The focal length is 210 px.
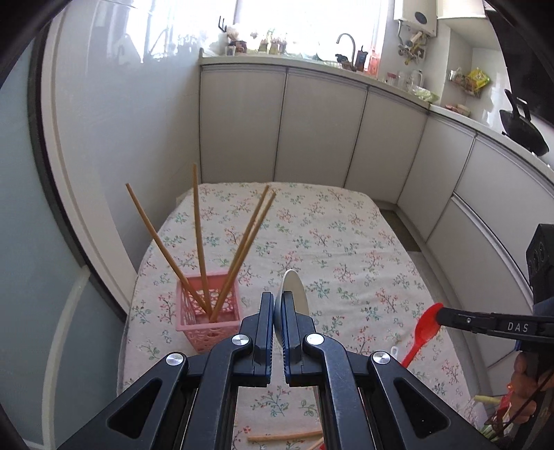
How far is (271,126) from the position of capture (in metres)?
0.93

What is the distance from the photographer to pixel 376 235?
0.54 m

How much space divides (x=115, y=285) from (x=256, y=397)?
0.875 feet

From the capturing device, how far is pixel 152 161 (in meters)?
0.54

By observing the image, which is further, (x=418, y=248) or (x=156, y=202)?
(x=418, y=248)

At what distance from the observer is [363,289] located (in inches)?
15.63

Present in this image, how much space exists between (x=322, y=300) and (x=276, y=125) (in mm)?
881

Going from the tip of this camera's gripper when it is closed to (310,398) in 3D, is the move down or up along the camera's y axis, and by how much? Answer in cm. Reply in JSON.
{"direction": "down", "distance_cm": 18.4}

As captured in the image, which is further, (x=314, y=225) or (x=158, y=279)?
(x=314, y=225)

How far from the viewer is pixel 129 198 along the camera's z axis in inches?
17.84

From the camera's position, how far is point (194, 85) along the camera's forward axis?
709 millimetres

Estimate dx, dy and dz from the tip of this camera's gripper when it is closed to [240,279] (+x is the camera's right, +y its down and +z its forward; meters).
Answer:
(-0.070, 0.032, 0.255)

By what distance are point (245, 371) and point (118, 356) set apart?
343 millimetres

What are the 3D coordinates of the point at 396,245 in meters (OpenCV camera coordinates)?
(0.321, 0.006, 0.517)

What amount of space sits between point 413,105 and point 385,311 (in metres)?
1.11

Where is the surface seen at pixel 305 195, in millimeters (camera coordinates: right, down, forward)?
(84, -146, 635)

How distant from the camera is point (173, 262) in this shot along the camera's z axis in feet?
0.75

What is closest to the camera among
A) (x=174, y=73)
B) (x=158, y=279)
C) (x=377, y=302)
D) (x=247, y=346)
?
(x=247, y=346)

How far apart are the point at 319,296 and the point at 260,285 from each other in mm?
109

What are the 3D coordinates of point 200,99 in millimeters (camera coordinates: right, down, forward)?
(-376, -694, 811)

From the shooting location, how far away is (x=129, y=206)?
1.508 ft

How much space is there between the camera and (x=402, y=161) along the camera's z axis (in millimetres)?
1037

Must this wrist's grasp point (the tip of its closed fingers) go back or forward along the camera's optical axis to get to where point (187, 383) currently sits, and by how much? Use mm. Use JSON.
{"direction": "back", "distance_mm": 74}

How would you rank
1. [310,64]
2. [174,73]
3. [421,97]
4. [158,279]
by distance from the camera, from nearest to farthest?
[158,279] → [174,73] → [310,64] → [421,97]

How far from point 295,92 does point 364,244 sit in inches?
30.80

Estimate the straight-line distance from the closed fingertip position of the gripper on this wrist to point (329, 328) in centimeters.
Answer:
24.2

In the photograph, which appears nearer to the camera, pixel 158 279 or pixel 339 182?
pixel 158 279
